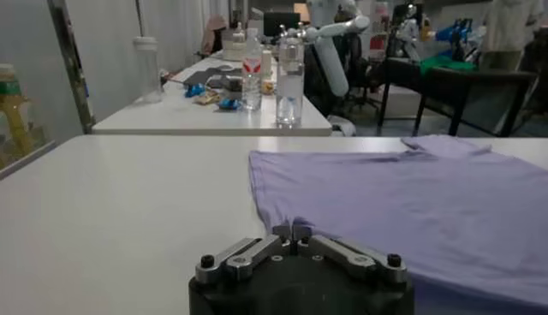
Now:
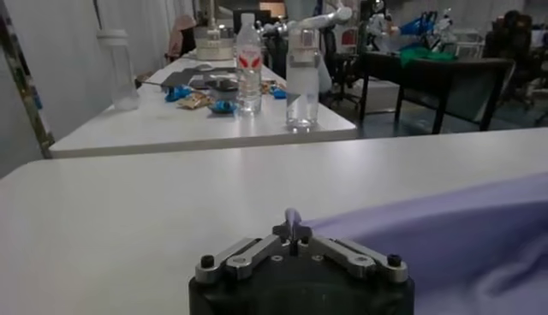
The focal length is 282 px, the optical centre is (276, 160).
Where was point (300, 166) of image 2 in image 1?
[271, 152]
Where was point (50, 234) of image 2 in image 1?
[90, 179]
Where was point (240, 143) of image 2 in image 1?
[236, 133]
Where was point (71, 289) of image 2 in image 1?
[101, 208]
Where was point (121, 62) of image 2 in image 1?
[150, 63]
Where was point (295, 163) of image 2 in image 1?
[269, 150]
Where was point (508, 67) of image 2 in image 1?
[531, 80]
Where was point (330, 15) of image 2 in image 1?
[348, 23]
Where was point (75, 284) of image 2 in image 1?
[103, 206]
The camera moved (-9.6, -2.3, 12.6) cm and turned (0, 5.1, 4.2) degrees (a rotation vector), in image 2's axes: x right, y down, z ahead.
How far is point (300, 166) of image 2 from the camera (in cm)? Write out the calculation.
In image 1: (271, 152)
Lens distortion: small
Without the rotation = (271, 152) rotated by (0, -5.1, -4.2) degrees = (245, 153)
Parallax in x = 245 - 300 = -55 px
Pixels from centre = 245 - 276 = -31 px
Depth = (focal length * move right - pixels from centre * move ahead) / parallax = (282 * (-9.6) - (-31) * 12.6) / (-55) = (-2707.2 - (-390.6)) / (-55) = -2316.6 / (-55) = 42.1 cm
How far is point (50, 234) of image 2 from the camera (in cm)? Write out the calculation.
In image 1: (90, 179)
Lens distortion: small
Without the rotation = (90, 179) rotated by (0, -5.1, -4.2) degrees = (54, 196)
Parallax in y = 196 - 234 = -38 px
Pixels from centre = 196 - 160 = 36 px
Depth = (focal length * move down - pixels from centre * move ahead) / parallax = (282 * (-2.3) - 36 * 12.6) / (-38) = (-648.6 - 453.6) / (-38) = -1102.2 / (-38) = 29.0 cm
